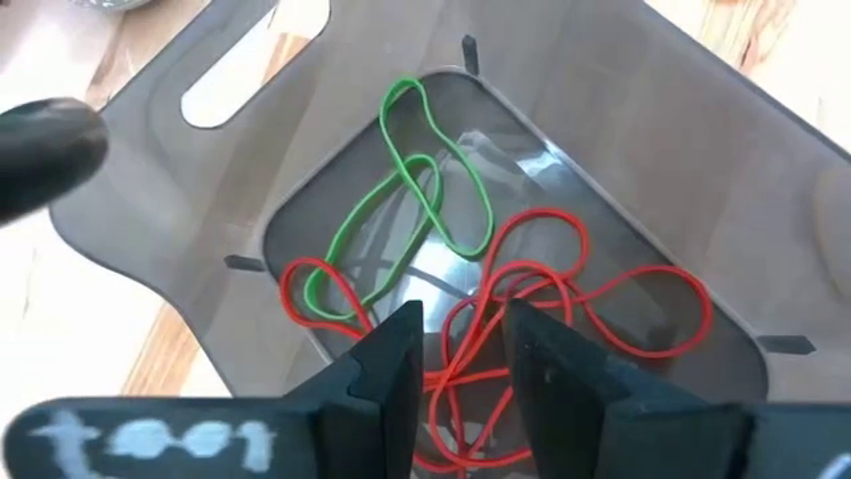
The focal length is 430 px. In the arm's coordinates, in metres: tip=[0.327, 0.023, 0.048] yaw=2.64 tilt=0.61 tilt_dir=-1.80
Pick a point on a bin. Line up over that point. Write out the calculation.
Bin: at (625, 174)
Going straight down, the gripper lands at: (482, 328)
Error right in the image ≈ 0.055 m
Error up in the image ≈ 0.056 m
Image right, in the arm's axes = (cos(yaw), sin(yaw)) = (cos(2.64), sin(2.64)) = (-0.877, 0.481)
Image up, in the arm's axes = (-sin(yaw), cos(yaw)) = (-0.481, -0.877)
Move = error right × image right + error up × image up = 0.055 × (-0.877, 0.481) + 0.056 × (-0.481, -0.877) = (-0.075, -0.023) m
Target = tip + move = (0.327, 0.023) + (-0.075, -0.023) = (0.252, 0.000) m
Distance to move = √((-0.075)² + (-0.023)²) = 0.078 m
Lined up before the move (within 0.02 m)? 0.078 ≥ 0.02, so no
